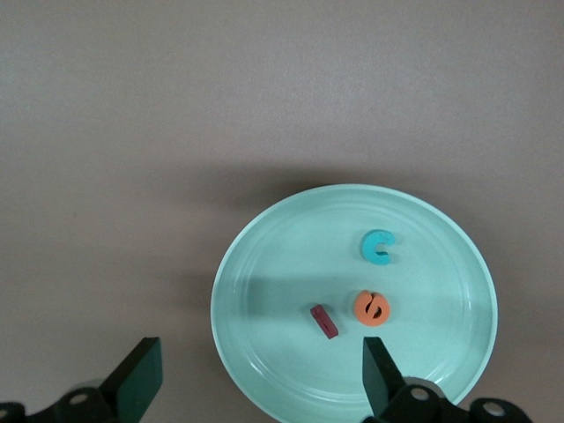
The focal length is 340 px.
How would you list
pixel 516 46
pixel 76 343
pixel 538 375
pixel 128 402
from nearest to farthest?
pixel 128 402 → pixel 516 46 → pixel 538 375 → pixel 76 343

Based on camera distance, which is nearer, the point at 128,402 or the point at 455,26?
the point at 128,402

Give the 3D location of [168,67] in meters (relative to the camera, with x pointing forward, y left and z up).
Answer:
(0.237, 0.081, 0.103)

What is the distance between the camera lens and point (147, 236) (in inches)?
10.48

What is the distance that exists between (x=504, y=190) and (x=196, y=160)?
0.217 metres

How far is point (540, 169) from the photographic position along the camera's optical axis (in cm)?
22.7

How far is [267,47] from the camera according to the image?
228 mm

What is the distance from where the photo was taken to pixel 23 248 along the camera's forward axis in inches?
10.99

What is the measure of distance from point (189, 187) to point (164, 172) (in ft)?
0.070

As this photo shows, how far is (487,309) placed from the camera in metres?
0.227

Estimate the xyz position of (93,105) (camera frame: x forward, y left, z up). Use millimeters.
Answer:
(248, 140, 81)

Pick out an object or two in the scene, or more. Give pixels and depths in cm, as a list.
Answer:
- plate [264,264]: 25.3 cm

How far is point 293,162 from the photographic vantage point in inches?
9.56

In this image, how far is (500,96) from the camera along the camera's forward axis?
220 millimetres

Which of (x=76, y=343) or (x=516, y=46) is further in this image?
(x=76, y=343)

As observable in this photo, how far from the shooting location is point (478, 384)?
264 mm

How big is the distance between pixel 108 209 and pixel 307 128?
165 mm

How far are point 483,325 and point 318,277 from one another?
0.116m
